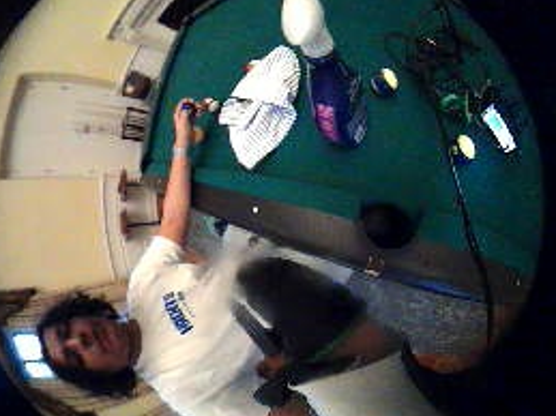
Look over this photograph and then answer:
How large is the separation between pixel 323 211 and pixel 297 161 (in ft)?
0.442

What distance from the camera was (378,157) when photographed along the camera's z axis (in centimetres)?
30.3

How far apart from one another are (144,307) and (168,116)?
862mm

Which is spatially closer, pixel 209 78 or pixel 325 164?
pixel 325 164

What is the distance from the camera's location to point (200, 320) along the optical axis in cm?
28.6

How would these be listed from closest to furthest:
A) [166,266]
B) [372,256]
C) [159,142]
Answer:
[372,256] < [166,266] < [159,142]

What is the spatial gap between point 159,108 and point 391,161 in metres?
1.130

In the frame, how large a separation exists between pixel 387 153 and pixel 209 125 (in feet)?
1.787

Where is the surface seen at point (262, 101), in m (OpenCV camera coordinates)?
(-0.031, -0.251, 0.348)

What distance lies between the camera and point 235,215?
1.420 ft

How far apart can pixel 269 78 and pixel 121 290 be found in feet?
8.027

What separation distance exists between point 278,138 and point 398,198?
300mm

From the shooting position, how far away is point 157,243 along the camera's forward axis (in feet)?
1.421

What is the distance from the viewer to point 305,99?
1.194ft

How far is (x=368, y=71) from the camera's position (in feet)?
0.948

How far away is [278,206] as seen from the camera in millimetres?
373

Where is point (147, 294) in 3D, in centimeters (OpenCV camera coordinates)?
(-32.1, 22.3, 30.7)

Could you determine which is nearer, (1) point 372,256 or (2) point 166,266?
(1) point 372,256

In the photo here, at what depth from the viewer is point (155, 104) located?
70.4 cm

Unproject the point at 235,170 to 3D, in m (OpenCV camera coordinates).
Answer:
(-0.123, -0.110, 0.465)

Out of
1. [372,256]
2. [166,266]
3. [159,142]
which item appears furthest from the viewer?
[159,142]

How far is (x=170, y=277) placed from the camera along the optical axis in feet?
1.207
